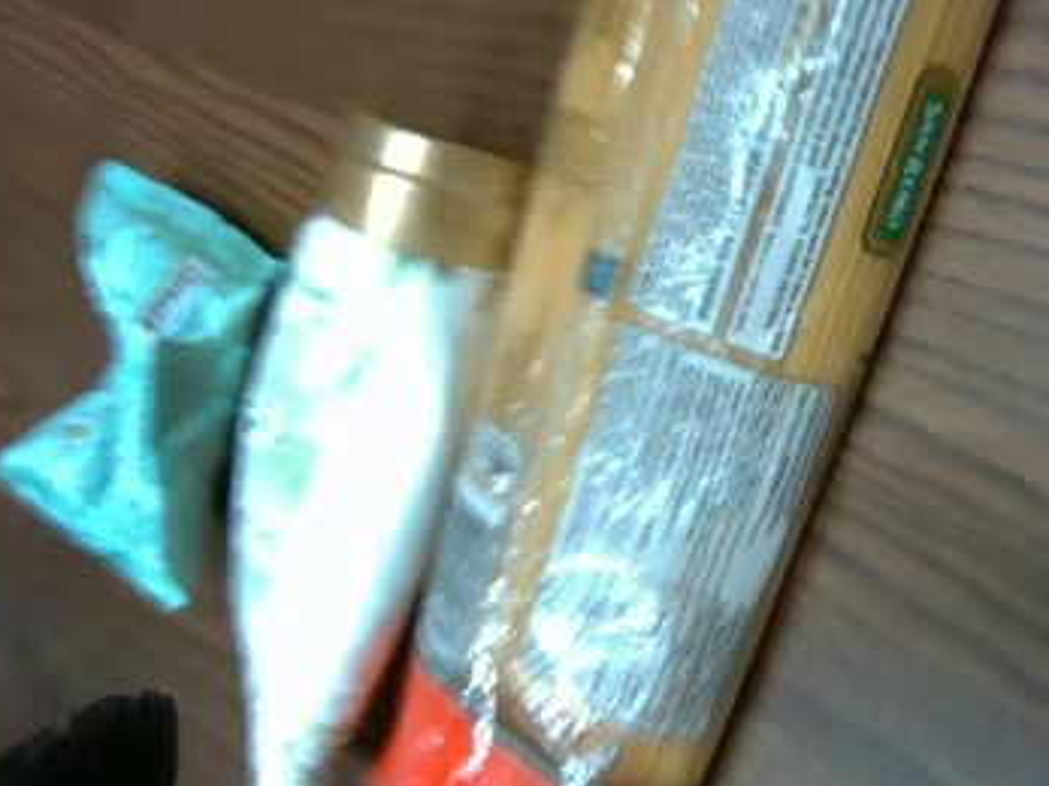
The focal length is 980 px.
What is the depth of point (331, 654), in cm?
24.7
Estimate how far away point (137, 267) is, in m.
0.298
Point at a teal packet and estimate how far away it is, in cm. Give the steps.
Pixel: (110, 470)
Endpoints: (85, 547), (202, 207)
Size in the image = √((202 - 85)² + (547 - 207)²) = 360 px
Physical size ≈ 12.2 cm
Depth = focal length · physical size / size in the image = 980 · 12.2 / 360 = 33.2 cm
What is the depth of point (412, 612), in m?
0.255
